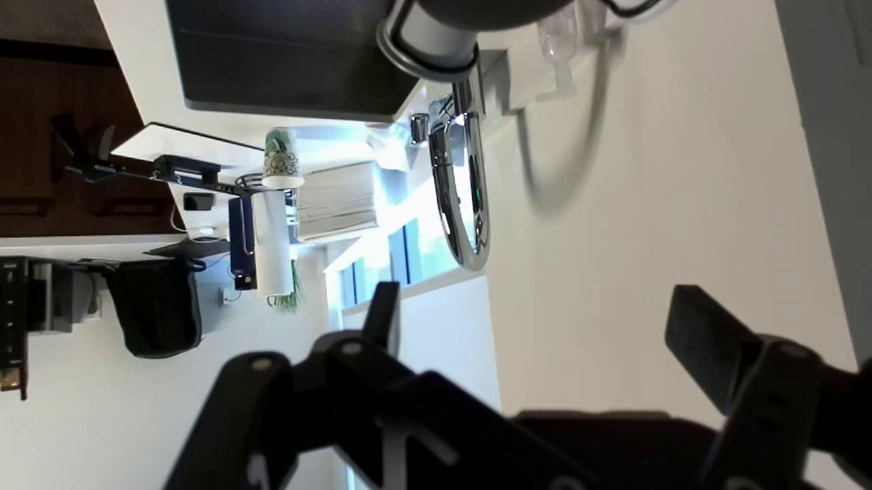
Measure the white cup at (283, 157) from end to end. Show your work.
Actual size ≈ 12.6 cm
Edge pixels: (283, 128), (283, 189)
Size in pixels = 189 − 128 = 61 px
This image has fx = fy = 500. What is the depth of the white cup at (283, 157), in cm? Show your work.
Distance from the camera = focal length × actual size ÷ size in pixels = 500 × 12.6 ÷ 61 = 103.3 cm
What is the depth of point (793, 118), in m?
0.454
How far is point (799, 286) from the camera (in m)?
0.452
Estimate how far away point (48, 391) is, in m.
2.159
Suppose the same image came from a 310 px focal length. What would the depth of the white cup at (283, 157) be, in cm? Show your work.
Distance from the camera = focal length × actual size ÷ size in pixels = 310 × 12.6 ÷ 61 = 64.0 cm
